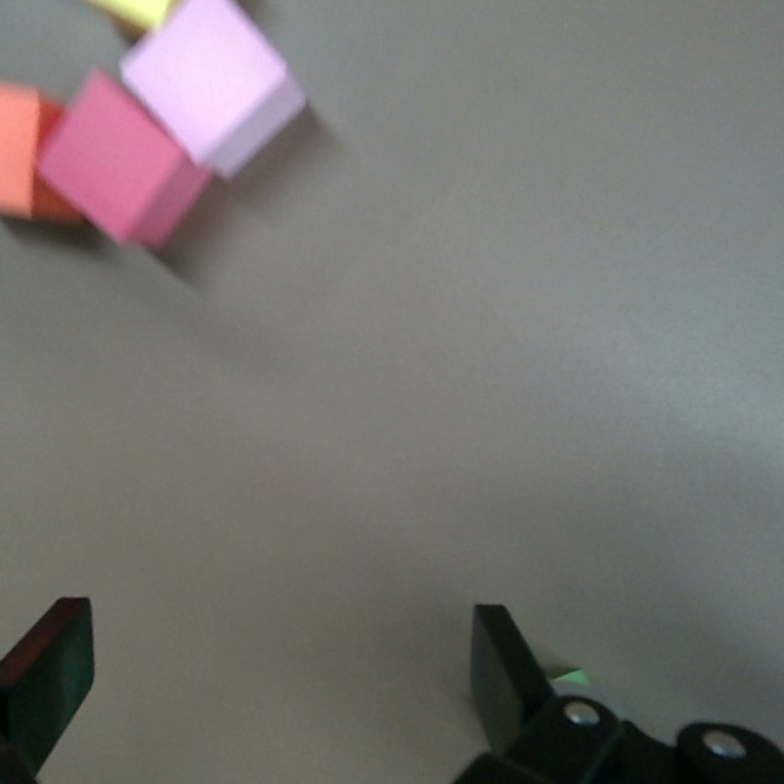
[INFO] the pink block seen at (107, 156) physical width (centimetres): 8.0
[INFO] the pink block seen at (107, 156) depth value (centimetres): 32.7
